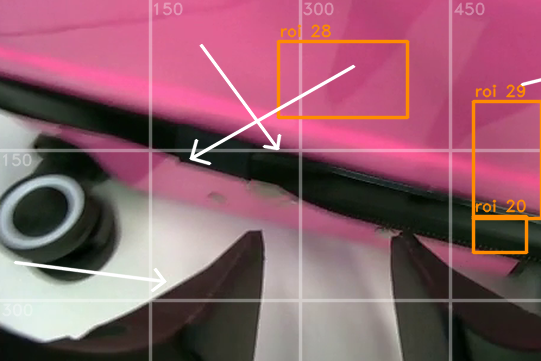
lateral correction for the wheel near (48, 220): left
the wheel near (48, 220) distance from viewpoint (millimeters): 270
